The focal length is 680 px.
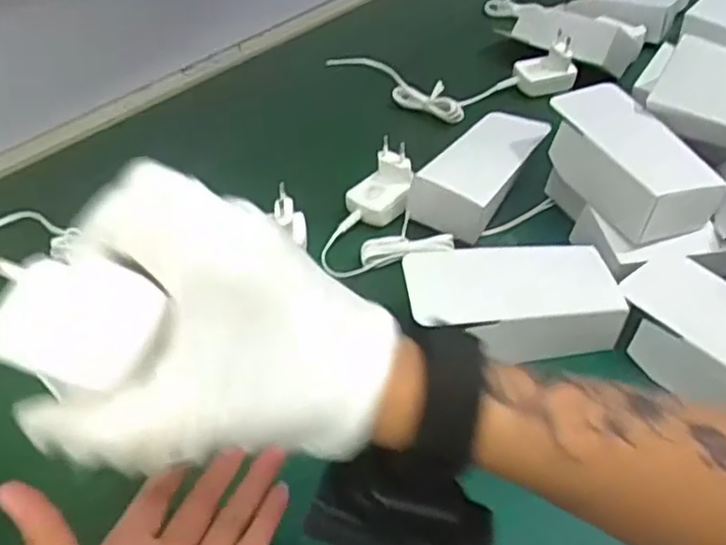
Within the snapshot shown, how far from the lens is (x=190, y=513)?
33.0 cm

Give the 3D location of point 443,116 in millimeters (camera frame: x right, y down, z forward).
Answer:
(81, -157, 686)

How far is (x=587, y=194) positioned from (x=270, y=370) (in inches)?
14.93

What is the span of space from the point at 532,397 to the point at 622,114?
383mm

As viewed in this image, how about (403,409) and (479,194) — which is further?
(479,194)

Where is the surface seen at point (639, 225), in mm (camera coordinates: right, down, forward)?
(195, -33, 481)

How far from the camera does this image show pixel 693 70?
0.55m

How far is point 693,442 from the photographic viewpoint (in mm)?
248

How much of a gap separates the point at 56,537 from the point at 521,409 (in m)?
0.18

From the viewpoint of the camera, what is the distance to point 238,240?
0.764 feet

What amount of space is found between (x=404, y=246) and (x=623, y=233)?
16.3 centimetres

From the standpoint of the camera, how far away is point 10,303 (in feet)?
0.69

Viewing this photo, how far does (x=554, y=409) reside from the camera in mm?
246

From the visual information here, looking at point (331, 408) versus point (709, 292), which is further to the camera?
point (709, 292)

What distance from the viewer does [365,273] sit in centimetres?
53.4

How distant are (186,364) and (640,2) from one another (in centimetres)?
81.0

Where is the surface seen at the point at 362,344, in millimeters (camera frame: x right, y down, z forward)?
(0, 25, 235)

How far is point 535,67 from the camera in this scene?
2.409 ft

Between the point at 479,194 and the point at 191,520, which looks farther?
the point at 479,194

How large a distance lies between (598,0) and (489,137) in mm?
374

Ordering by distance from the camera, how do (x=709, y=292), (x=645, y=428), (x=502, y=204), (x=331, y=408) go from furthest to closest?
(x=502, y=204) > (x=709, y=292) > (x=645, y=428) > (x=331, y=408)

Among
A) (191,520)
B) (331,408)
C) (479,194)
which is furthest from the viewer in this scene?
(479,194)

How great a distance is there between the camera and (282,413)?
21.8 centimetres
